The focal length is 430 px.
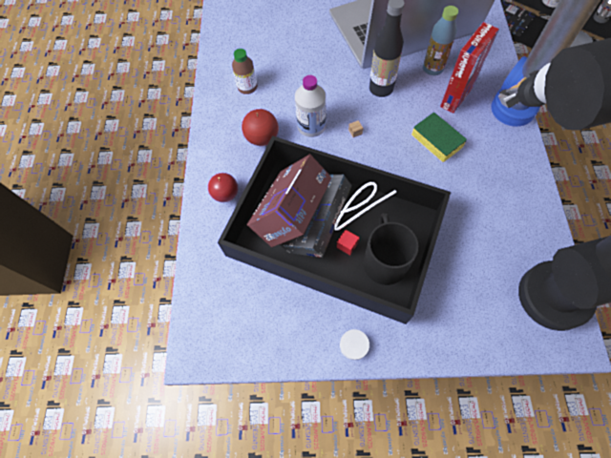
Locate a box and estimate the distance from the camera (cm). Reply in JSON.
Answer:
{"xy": [290, 202], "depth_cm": 75.8}

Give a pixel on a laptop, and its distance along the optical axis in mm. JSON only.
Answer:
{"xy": [411, 23], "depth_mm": 966}

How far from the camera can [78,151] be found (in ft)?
5.916

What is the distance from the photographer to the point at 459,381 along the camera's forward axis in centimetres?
137.6

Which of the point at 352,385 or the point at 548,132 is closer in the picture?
the point at 352,385

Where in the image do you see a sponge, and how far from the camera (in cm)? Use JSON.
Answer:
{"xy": [438, 136], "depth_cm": 93.1}

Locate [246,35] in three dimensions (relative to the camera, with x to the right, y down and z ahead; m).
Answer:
(-0.155, -0.509, 1.121)

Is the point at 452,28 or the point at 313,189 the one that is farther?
the point at 452,28

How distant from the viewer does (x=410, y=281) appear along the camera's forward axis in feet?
2.725

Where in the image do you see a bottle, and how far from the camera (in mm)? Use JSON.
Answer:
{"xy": [441, 42], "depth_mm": 951}

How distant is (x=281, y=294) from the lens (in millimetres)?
833

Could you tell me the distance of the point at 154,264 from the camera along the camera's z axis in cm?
158.1

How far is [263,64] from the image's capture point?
1.078m

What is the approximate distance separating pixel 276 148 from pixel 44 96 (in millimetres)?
1572

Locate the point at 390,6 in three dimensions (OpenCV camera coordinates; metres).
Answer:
(0.164, -0.428, 0.818)

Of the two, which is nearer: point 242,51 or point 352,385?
point 242,51

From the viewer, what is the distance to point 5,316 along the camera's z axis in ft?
4.994

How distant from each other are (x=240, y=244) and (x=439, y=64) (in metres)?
0.633

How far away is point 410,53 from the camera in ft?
3.508

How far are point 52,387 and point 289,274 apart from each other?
1.112m

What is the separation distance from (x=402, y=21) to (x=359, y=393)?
3.545 ft
